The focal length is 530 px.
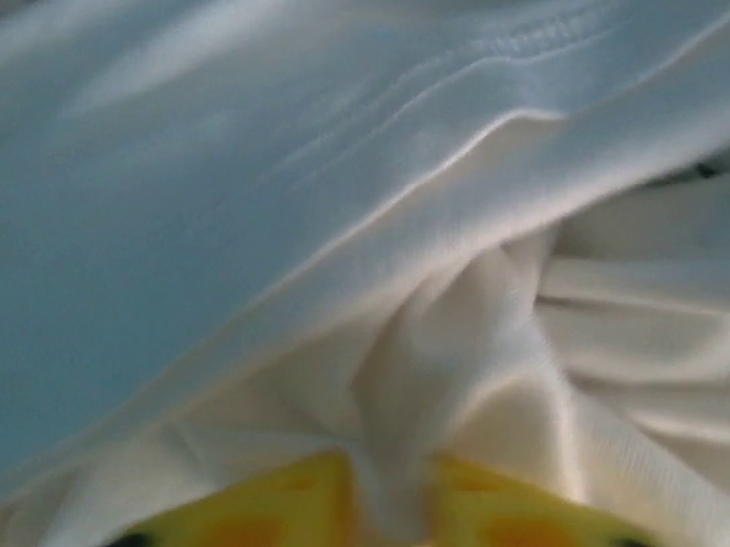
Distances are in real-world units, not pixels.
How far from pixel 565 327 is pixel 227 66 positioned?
9.2cm

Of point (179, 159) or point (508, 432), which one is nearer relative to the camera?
point (508, 432)

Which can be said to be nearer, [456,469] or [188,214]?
[456,469]

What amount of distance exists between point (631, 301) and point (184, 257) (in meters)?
0.089

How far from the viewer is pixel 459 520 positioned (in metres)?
0.066

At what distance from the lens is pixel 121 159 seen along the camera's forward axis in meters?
0.110

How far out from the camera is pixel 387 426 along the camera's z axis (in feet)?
0.306

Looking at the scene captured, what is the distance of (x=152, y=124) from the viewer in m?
0.113

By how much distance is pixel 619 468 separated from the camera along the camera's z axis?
98 mm

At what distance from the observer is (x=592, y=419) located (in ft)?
0.331

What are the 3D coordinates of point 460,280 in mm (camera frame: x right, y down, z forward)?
(18, 1, 100)

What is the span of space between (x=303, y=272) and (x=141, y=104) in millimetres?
55

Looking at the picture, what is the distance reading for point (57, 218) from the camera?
10.7 cm

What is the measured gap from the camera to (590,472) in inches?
3.85

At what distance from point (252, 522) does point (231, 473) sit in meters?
0.029

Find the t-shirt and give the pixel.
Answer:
(351, 171)

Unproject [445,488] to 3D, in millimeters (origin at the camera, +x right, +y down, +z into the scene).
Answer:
(12, 32, 75)

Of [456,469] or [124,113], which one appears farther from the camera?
[124,113]
